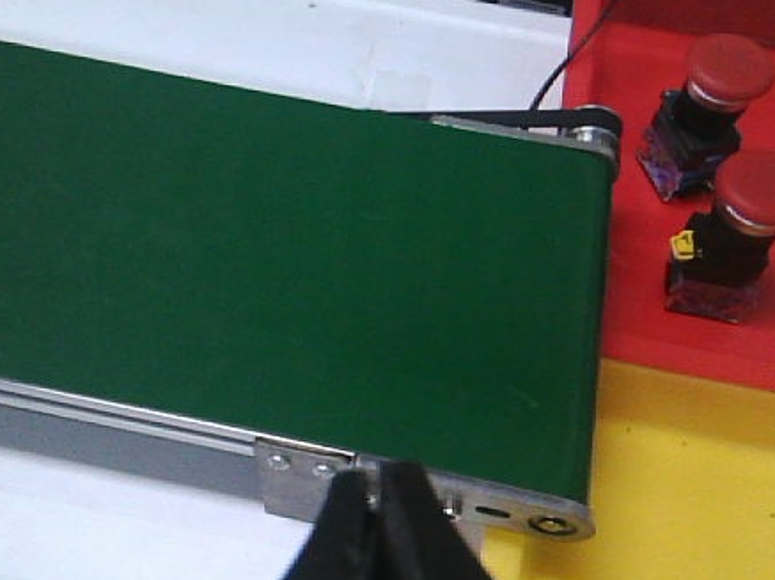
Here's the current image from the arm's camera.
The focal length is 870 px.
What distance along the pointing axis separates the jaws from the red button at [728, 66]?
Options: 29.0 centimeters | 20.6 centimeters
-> 29.0 centimeters
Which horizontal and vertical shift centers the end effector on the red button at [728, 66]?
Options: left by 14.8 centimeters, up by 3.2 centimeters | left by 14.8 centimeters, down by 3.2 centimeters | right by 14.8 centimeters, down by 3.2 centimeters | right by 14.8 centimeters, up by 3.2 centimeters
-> right by 14.8 centimeters, up by 3.2 centimeters
